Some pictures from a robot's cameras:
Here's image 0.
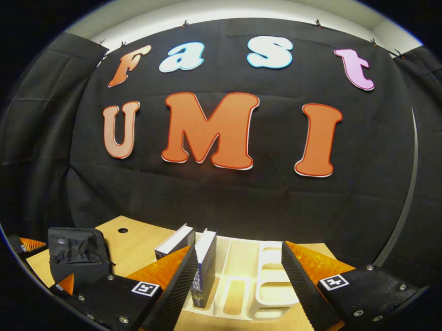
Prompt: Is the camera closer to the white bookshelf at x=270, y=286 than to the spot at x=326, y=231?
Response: yes

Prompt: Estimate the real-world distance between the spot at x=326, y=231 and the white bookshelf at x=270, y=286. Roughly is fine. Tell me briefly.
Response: Around 48 centimetres, point to point.

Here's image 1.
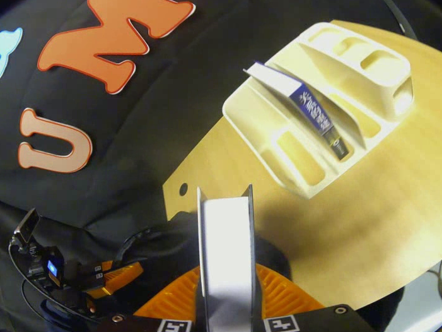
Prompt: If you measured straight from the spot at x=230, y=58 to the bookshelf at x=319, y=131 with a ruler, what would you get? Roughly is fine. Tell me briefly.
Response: Close to 43 centimetres.

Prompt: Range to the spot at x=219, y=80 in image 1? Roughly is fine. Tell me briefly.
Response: 62 centimetres.

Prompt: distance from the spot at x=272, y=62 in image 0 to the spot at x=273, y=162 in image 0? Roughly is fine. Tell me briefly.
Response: Straight line: 44 centimetres.

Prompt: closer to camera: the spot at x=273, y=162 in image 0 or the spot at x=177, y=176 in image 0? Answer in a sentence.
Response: It's the spot at x=273, y=162 in image 0.

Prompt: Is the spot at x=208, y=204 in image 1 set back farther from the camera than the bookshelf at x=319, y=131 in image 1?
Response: no

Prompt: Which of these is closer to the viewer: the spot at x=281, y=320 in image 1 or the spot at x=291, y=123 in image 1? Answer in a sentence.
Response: The spot at x=281, y=320 in image 1 is closest.

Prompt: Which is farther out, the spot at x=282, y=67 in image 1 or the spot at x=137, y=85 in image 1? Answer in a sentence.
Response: The more distant is the spot at x=137, y=85 in image 1.

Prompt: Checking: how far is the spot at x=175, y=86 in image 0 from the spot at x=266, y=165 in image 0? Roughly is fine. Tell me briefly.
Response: ~51 centimetres

